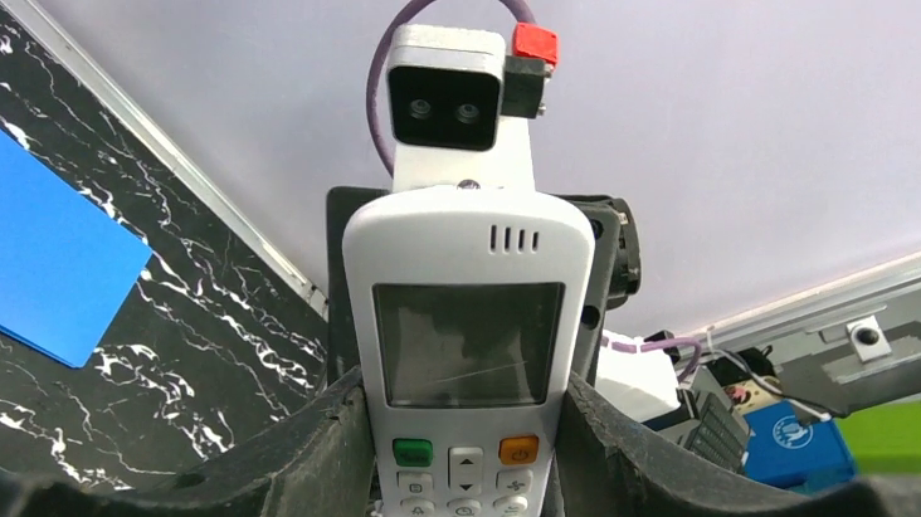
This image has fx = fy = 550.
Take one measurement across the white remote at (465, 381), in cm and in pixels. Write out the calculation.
Real span ≈ 4.5 cm
Edge pixels: (364, 381), (566, 381)
Apparent span = 566 − 364 = 202 px
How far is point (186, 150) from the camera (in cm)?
70.6
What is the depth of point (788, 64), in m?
0.559
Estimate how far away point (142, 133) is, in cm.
63.5
